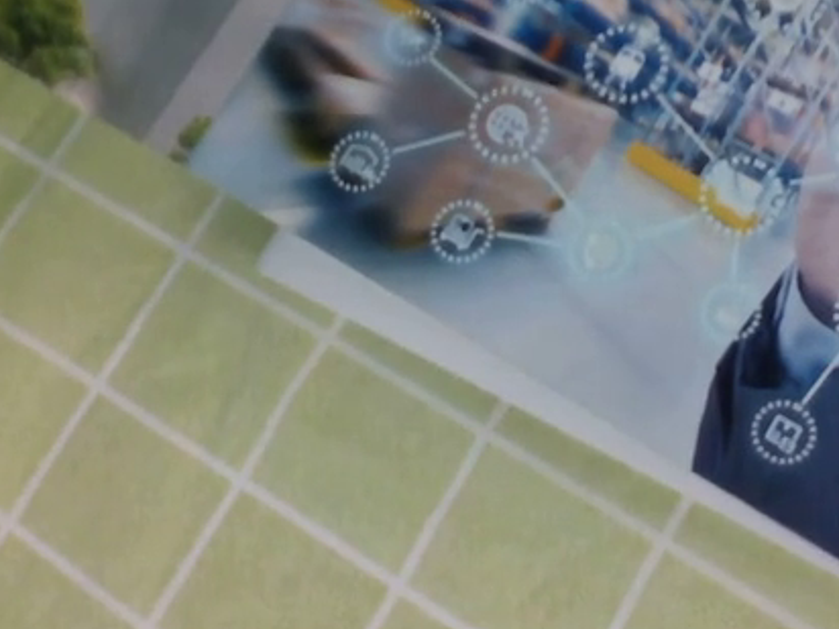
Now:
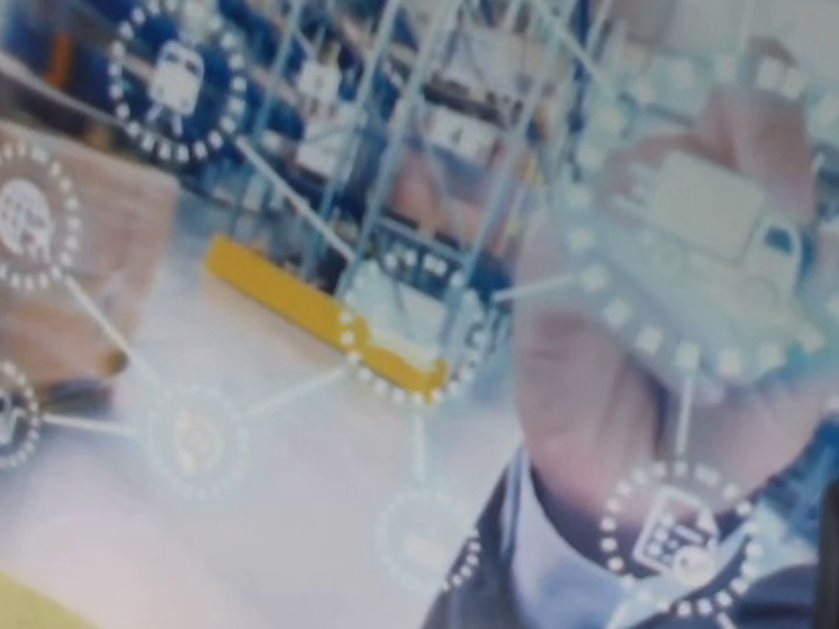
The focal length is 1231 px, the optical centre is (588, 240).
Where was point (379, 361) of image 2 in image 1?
[719, 212]
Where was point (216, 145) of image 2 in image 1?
[644, 96]
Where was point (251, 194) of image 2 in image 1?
[660, 122]
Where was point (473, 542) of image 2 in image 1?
[757, 313]
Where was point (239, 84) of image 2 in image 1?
[664, 69]
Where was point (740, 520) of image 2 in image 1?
out of view
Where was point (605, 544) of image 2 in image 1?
[835, 316]
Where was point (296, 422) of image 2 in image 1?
[661, 243]
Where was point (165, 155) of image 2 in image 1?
[612, 99]
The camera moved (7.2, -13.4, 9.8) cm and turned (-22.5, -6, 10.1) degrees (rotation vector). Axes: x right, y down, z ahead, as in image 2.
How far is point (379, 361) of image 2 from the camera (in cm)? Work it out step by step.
In image 1: (719, 212)
Lens distortion: small
Without the rotation = (719, 212) rotated by (22.5, 6, -10.1) degrees = (818, -345)
Shift in y = -345 - 361 = -706 px
Pixels from centre = -345 - 240 = -585 px
Depth = (focal length * move down - pixels from centre * move ahead) / shift = (1231 * (-13.4) - (-585) * 9.8) / (-706) = (-16495.4 - (-5733)) / (-706) = -10762.4 / (-706) = 15.2 cm
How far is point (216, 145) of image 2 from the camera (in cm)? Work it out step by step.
In image 1: (644, 96)
Lens distortion: small
Without the rotation = (644, 96) rotated by (22.5, 6, -10.1) degrees = (715, -471)
Shift in y = -471 - 145 = -616 px
Pixels from centre = -471 - 240 = -711 px
Depth = (focal length * move down - pixels from centre * move ahead) / shift = (1231 * (-13.4) - (-711) * 9.8) / (-616) = (-16495.4 - (-6967.8)) / (-616) = -9527.6 / (-616) = 15.5 cm
